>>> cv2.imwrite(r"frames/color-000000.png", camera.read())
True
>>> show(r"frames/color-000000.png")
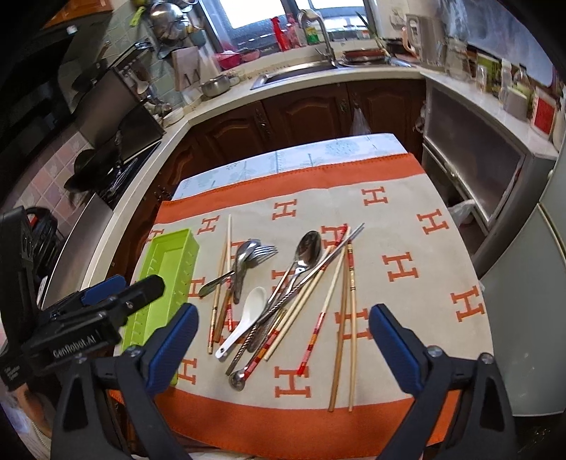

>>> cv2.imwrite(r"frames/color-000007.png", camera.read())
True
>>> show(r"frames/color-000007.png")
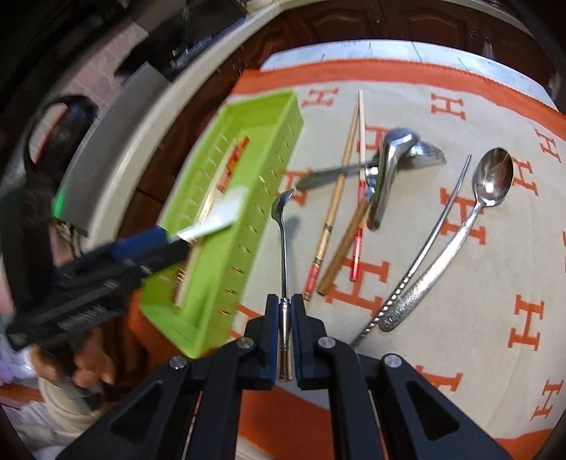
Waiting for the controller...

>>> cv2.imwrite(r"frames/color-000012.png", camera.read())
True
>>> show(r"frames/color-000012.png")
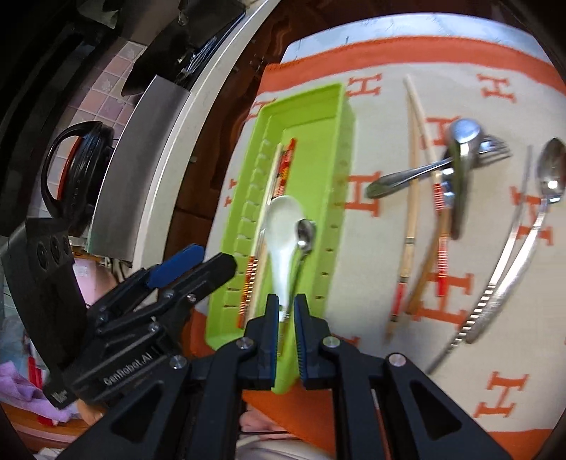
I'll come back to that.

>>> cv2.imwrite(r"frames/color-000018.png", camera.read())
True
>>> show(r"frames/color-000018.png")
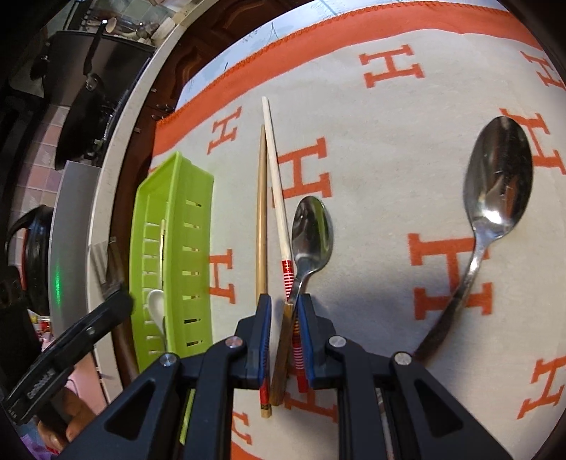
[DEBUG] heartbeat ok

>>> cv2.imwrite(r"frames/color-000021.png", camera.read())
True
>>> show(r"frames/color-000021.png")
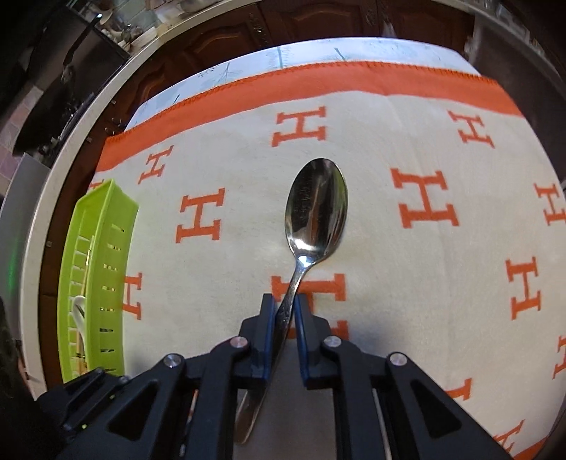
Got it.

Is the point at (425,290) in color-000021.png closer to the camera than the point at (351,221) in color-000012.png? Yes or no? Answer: Yes
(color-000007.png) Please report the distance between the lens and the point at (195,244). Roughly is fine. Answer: 249 mm
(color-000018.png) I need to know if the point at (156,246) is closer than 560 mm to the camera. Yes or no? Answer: Yes
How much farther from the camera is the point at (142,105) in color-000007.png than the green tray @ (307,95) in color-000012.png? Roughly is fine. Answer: 98 mm
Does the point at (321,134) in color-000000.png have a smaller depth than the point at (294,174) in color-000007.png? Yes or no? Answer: No
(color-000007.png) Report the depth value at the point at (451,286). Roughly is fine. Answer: 129 mm
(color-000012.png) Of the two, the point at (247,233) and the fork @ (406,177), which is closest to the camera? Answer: The fork @ (406,177)
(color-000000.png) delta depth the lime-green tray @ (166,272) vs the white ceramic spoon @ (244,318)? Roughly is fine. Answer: 105 mm
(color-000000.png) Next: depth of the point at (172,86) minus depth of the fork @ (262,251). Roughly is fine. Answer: 420 mm
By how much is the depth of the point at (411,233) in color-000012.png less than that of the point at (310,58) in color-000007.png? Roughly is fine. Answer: 158 mm
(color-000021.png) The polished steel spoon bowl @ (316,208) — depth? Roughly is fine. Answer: 125 mm
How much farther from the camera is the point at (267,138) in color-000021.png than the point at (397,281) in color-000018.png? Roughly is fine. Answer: 73 mm
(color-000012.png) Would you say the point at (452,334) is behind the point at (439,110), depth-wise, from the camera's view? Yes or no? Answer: No
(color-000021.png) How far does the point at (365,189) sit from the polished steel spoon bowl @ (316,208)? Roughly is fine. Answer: 42 mm
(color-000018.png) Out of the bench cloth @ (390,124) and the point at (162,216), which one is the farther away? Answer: The point at (162,216)
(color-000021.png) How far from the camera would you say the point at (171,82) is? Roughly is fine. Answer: 518 mm
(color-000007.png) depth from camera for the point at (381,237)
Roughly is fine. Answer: 166 mm
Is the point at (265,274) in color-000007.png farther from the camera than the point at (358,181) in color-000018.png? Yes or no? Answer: Yes
